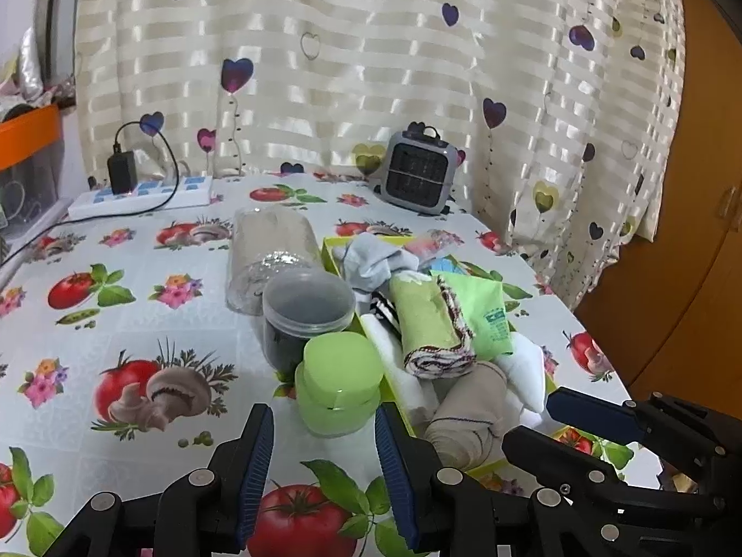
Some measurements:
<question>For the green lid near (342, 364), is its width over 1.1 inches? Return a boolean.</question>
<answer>true</answer>
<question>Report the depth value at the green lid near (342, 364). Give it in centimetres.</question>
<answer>20.5</answer>
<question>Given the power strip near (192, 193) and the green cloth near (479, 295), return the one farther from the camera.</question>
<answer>power strip</answer>
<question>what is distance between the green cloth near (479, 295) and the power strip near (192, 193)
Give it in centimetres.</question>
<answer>43.2</answer>
